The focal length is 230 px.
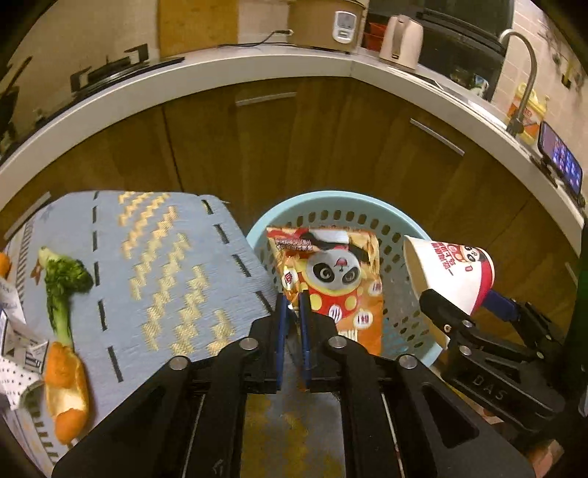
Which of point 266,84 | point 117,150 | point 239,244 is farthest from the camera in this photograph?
point 266,84

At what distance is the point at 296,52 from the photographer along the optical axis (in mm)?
377

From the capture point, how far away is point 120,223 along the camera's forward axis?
0.17 metres

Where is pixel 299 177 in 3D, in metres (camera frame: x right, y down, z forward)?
(0.018, -0.196, 0.652)

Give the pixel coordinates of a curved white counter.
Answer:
[257, 70]

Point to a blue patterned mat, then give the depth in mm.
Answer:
[165, 257], 161 mm

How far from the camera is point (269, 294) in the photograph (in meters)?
0.17

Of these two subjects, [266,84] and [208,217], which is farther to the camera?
[266,84]

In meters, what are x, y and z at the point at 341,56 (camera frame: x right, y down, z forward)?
(0.131, -0.517, 0.455)

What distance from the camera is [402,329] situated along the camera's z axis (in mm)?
306

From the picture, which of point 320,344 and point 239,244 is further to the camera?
point 239,244

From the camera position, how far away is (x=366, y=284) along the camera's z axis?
5.82 inches

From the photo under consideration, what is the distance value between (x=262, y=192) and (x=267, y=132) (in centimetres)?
17.1

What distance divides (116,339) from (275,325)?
126 millimetres

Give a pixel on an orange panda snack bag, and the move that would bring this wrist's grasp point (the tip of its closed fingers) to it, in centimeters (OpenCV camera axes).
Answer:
(338, 279), offset (2.9, -1.2, 1.3)

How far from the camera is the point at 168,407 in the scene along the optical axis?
4.3 cm

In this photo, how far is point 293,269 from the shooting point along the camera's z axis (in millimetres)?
138

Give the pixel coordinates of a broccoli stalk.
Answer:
(62, 283)

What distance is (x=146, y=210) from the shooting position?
18.7 cm

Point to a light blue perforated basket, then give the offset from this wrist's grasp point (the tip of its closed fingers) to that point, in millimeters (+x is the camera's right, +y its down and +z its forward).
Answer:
[330,196], offset (54, -104, 193)

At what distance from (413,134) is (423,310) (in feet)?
1.51

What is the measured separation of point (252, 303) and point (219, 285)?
27 millimetres
